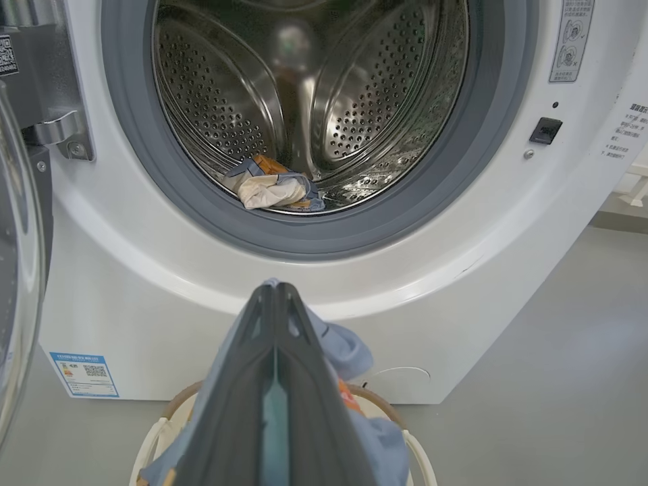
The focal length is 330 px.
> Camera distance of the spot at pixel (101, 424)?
16.1 in
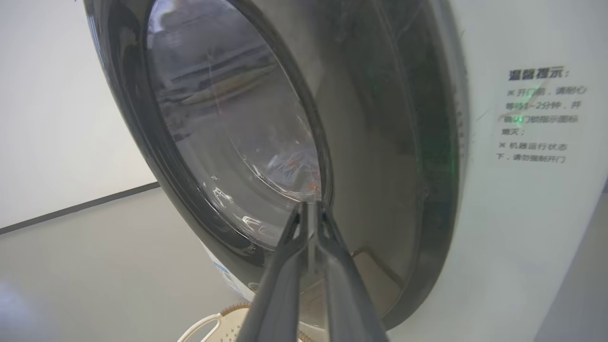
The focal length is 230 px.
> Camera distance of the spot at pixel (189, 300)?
23.9 in
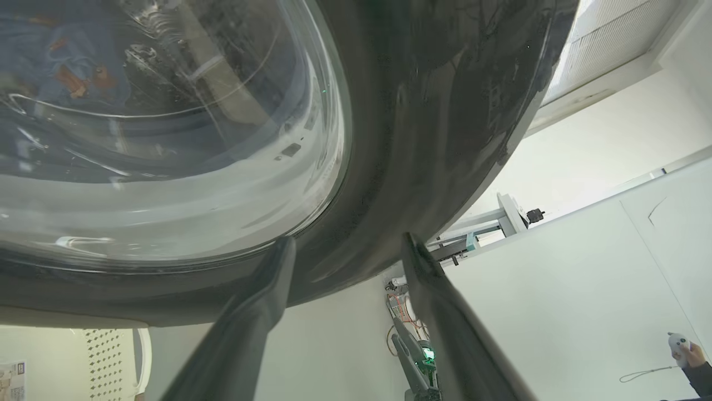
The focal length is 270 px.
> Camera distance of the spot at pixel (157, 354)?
18.5 in
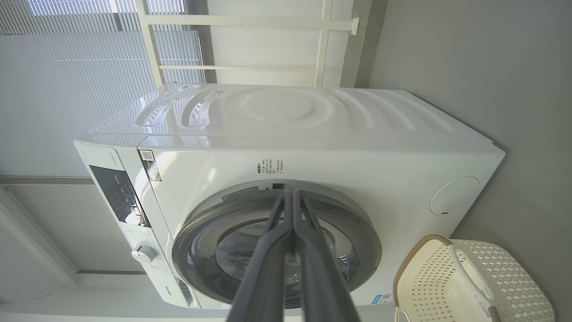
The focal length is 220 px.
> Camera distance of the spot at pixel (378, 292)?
24.3 in
